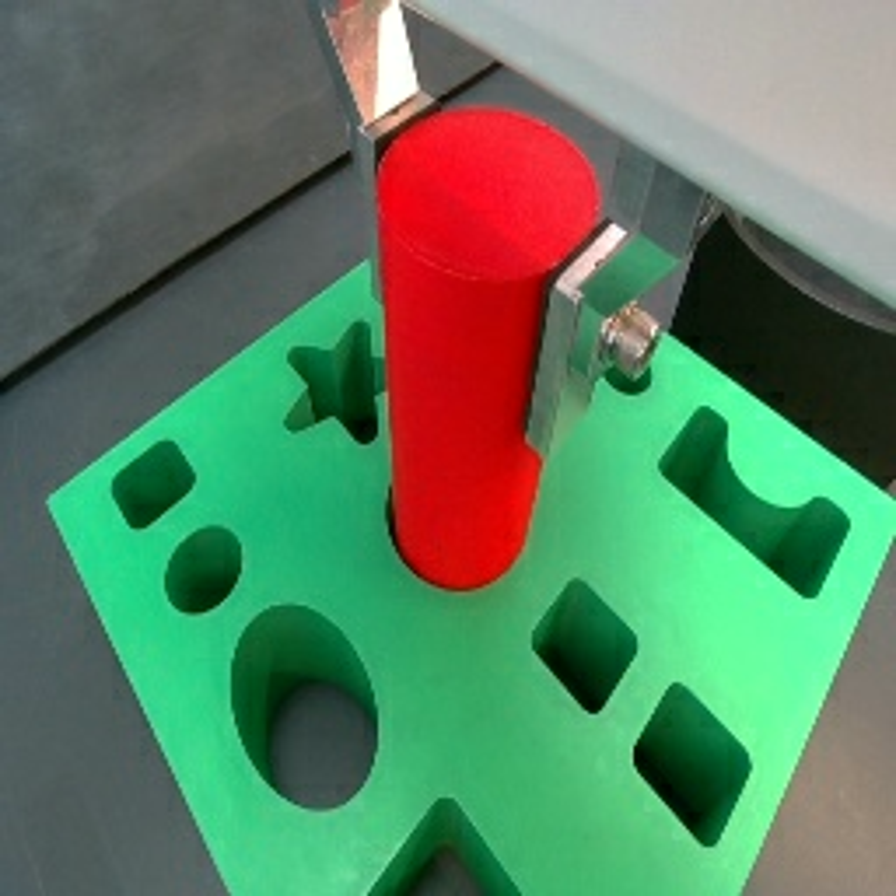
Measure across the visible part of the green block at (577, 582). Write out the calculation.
Real size ≈ 27.1 cm
Edge pixels: (85, 582), (873, 582)
Size in pixels = 873 - 85 = 788 px
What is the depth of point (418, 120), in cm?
13.4
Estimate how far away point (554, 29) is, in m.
0.08
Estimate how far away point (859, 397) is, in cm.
25.8
